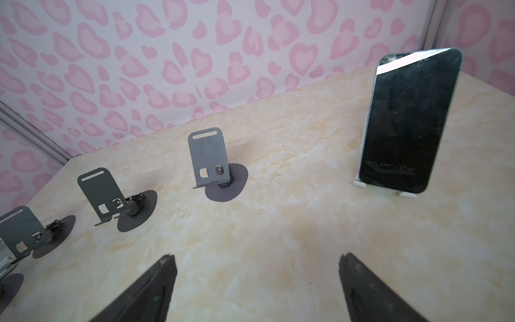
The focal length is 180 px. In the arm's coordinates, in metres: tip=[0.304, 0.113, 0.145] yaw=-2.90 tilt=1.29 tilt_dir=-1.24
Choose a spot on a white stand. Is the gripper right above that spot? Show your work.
White stand: at (359, 184)
Where the gripper would land: (296, 312)
Error right in the image ≈ 0.110 m
Error up in the image ≈ 0.122 m
Image right, in the arm's axes = (cos(yaw), sin(yaw)) = (cos(-2.90), sin(-2.90)) = (-0.971, -0.239)
Image up, in the arm's axes = (-sin(yaw), cos(yaw)) = (0.239, -0.971)
Move = error right * image right + error up * image up = 0.110 * (-0.971, -0.239) + 0.122 * (0.239, -0.971) = (-0.078, -0.145) m
New position = tip + move = (0.304, 0.113) + (-0.078, -0.145) = (0.226, -0.032) m
Distance to move = sqrt((-0.078)^2 + (-0.145)^2) = 0.165 m
Lined up (within 0.02 m)? 0.165 >= 0.02, so no
